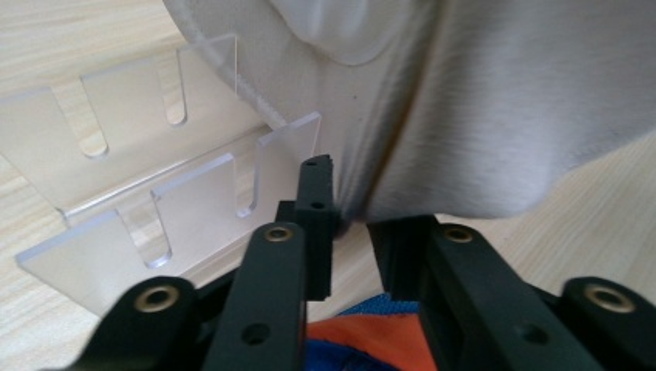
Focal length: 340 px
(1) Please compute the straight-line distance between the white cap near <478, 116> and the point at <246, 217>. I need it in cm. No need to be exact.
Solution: about 12 cm
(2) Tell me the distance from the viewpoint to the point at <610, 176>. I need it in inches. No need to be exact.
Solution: about 9 in
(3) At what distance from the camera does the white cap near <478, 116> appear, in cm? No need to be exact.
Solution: about 6 cm
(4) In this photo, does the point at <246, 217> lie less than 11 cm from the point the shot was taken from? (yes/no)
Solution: no
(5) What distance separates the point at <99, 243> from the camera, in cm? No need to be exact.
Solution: about 11 cm
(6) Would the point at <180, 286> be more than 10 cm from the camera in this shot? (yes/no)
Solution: no
